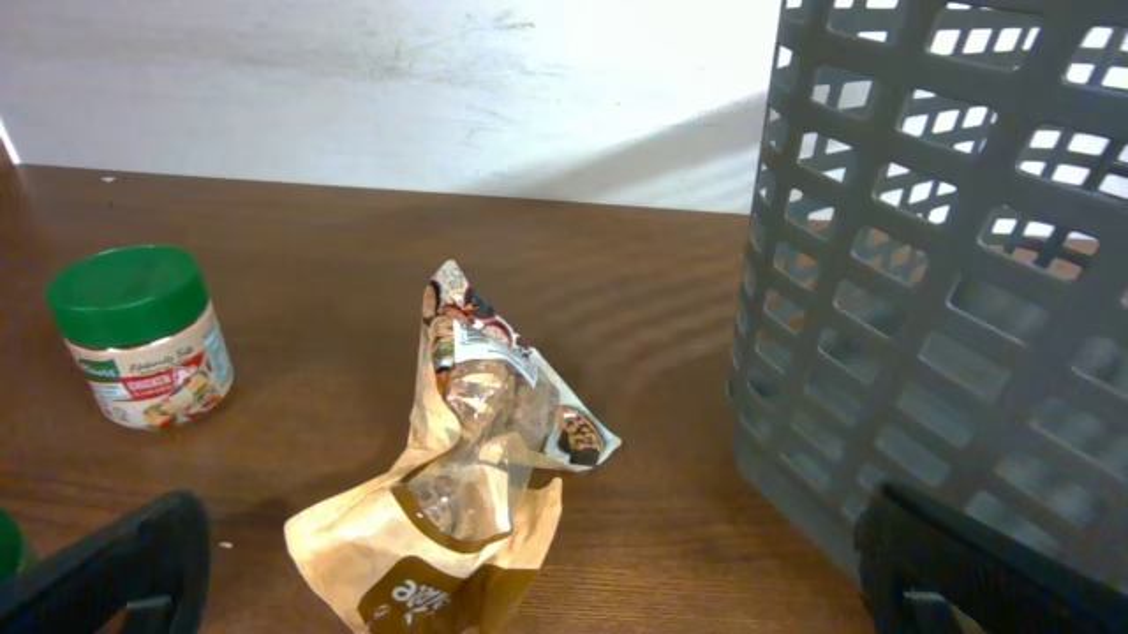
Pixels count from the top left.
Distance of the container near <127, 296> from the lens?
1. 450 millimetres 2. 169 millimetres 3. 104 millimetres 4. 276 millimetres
4. 276 millimetres
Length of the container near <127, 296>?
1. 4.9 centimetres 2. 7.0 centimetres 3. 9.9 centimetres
3. 9.9 centimetres
